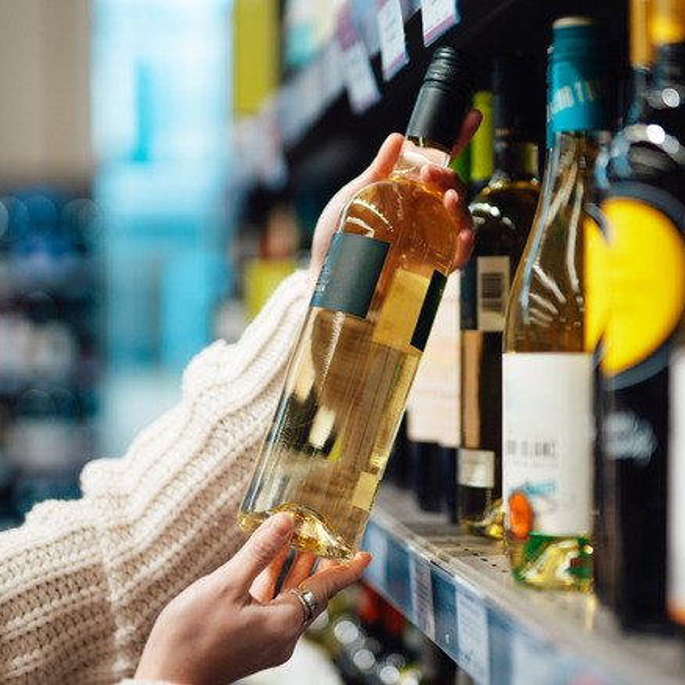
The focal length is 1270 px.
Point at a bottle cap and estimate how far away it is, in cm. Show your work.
Location: (577, 77)
Edge pixels: (574, 17), (579, 130)
Size in pixels = √((579 - 574)² + (130 - 17)²) = 113 px
True size ≈ 5.9 cm
Depth = focal length · true size / size in pixels = 1270 · 5.9 / 113 = 66.3 cm
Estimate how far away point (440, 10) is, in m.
0.754
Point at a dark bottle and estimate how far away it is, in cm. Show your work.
Location: (490, 286)
Edge pixels: (471, 530), (513, 57)
Size in pixels = √((513 - 471)² + (530 - 57)²) = 475 px
True size ≈ 30.4 cm
Depth = focal length · true size / size in pixels = 1270 · 30.4 / 475 = 81.3 cm
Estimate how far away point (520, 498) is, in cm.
67.2
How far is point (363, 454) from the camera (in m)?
0.746
